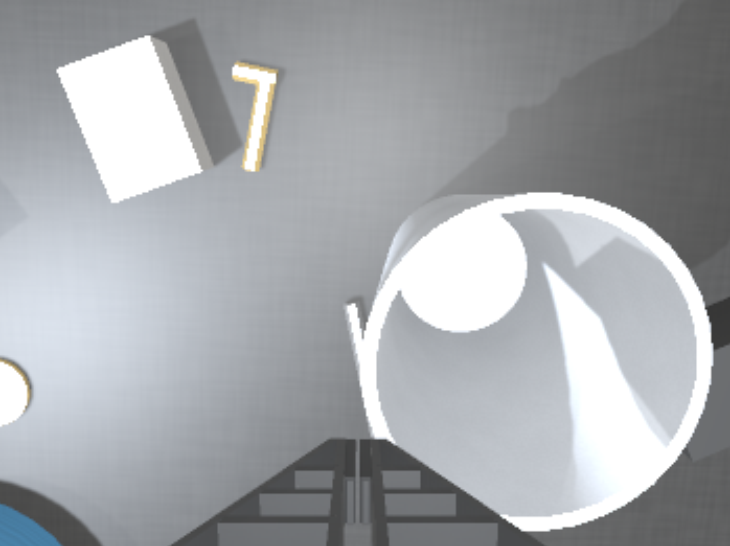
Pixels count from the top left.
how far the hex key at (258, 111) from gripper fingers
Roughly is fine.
around 12 cm

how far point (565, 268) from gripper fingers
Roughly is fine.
around 9 cm

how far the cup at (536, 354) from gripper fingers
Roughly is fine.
around 8 cm

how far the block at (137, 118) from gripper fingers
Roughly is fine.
around 12 cm

